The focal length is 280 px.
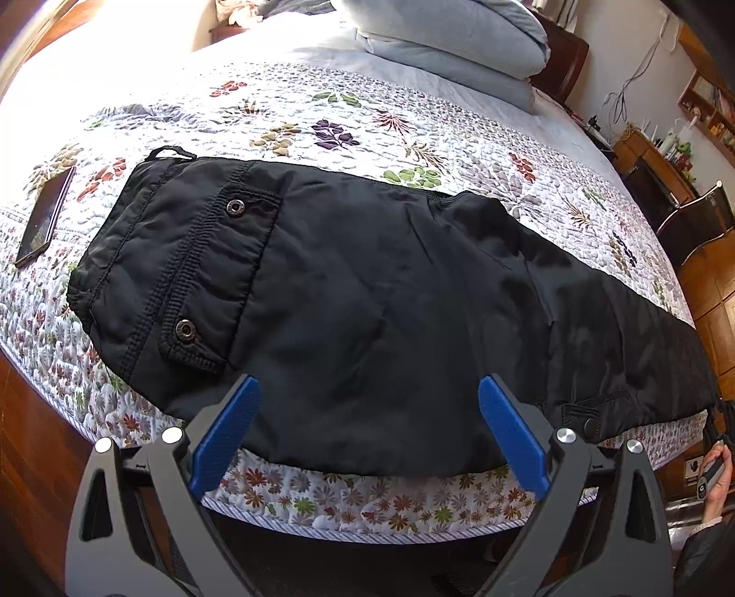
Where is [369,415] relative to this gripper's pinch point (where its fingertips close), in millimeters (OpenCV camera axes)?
(0, 27, 13)

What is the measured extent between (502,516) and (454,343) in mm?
160

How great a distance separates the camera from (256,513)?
137 mm

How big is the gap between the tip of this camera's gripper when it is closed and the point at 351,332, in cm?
3.3

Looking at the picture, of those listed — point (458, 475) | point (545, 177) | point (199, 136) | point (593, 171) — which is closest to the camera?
point (458, 475)

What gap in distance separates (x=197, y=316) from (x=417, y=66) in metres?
0.984

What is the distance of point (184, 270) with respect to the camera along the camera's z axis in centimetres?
13.6

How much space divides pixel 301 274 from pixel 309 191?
65 millimetres

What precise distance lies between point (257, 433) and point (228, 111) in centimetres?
44.0

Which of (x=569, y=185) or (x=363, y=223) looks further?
(x=569, y=185)

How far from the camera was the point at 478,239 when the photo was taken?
9.54 inches

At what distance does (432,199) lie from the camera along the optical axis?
0.803 ft

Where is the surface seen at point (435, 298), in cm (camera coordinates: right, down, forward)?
(4.3, -0.2, 18.0)

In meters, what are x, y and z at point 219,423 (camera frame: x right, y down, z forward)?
(-0.046, 0.038, 0.073)

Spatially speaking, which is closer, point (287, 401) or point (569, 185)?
point (287, 401)

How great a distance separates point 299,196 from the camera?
7.07 inches

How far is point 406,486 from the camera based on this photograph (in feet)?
0.539

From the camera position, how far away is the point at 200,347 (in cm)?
13.0

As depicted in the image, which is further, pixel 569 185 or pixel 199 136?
pixel 569 185

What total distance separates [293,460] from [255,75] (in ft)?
2.194

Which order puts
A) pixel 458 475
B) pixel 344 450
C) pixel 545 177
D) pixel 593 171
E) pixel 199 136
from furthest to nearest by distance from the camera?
pixel 593 171, pixel 545 177, pixel 199 136, pixel 458 475, pixel 344 450

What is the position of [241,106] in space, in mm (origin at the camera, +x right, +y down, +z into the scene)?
(-204, -314, 339)

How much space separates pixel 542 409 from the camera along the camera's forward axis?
0.169 meters

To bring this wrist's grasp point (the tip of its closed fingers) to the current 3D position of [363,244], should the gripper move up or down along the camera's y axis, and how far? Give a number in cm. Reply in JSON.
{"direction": "up", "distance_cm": 7.2}

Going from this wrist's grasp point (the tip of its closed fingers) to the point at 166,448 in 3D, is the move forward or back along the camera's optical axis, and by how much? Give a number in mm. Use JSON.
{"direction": "back", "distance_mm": 76}

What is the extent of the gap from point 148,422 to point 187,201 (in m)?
0.152

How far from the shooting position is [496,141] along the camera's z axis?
49.0 cm
